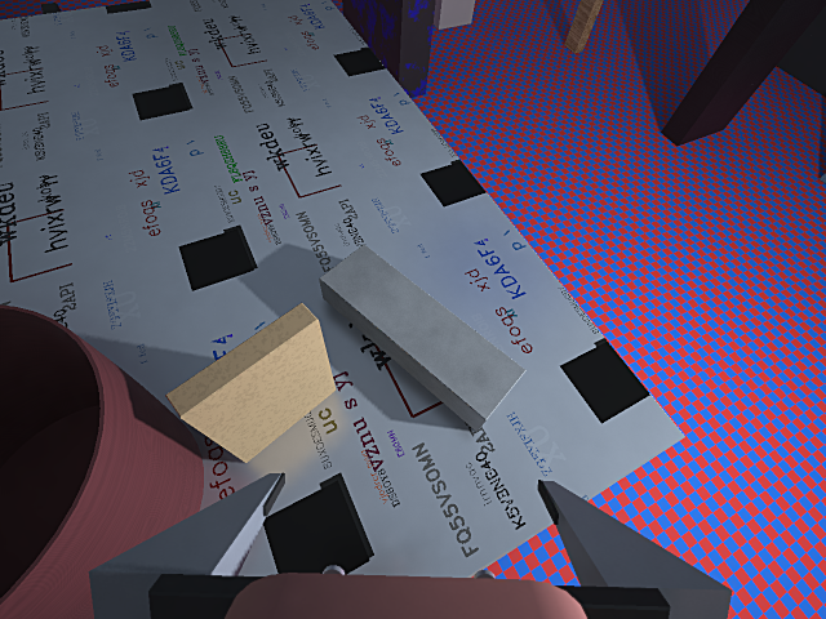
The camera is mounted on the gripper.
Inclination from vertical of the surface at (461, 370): 90°
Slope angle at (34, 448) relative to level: 0°
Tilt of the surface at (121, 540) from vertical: 2°
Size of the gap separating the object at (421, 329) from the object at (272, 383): 6 cm
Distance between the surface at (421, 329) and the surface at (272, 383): 15 cm
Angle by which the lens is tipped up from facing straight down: 31°
